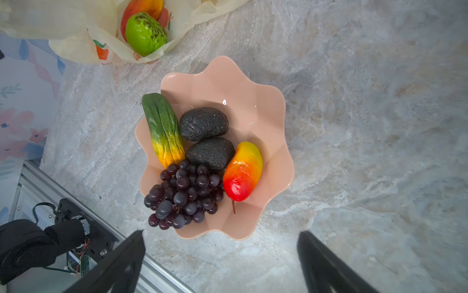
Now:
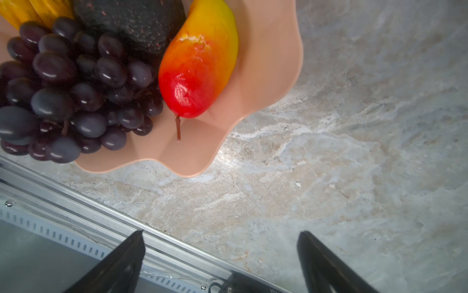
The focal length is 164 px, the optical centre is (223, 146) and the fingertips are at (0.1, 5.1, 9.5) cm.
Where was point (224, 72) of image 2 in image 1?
[256, 176]
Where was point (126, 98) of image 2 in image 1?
[207, 192]
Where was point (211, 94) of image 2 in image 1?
[250, 187]
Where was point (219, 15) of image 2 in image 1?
[250, 151]
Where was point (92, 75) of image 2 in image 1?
[194, 183]
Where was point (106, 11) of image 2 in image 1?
[201, 155]
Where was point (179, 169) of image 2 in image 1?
[234, 234]
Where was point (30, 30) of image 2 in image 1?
[171, 167]
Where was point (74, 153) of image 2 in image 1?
[182, 223]
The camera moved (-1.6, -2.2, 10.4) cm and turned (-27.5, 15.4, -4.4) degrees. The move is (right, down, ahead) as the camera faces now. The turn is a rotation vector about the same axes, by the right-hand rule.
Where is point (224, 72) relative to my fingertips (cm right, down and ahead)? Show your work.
Same point in image 1: (256, 176)
Lens distortion: small, but non-square pixels can throw off triangulation
Depth by eye ≈ 11.8 cm
Right of the camera ≈ 0.1 cm
Down from the camera ≈ -4.9 cm
Offset = (right, down, depth) − fingertips = (0.1, -4.9, 11.8) − (0.1, 5.1, 9.5) = (0.0, -10.0, 2.3) cm
Between the fingers? no
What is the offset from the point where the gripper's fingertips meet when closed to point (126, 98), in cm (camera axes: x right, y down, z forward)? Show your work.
Same point in image 1: (207, 192)
Lens distortion: small
Without the rotation = (207, 192) rotated by (27.5, -15.4, 4.4) degrees = (159, 108)
Shift in x = 159 − 126 = 33 px
Pixels from centre = 159 − 223 = -64 px
Depth = (focal length × move right − pixels from centre × move ahead) ÷ shift = (164 × (-1.6) − (-64) × 10.4) ÷ 33 = (-262.4 − (-665.6)) ÷ 33 = 403.2 ÷ 33 = 12.2 cm
Right of the camera ≈ -7.2 cm
Down from the camera ≈ -3.3 cm
Offset = (right, down, depth) − fingertips = (-7.2, -3.3, 12.2) − (0.1, 5.1, 9.5) = (-7.3, -8.4, 2.7) cm
Between the fingers? no
